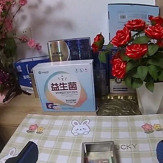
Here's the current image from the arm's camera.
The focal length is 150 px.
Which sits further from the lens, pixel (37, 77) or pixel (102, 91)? pixel (102, 91)
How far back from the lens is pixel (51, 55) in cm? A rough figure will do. 73
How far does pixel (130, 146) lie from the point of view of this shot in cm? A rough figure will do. 42
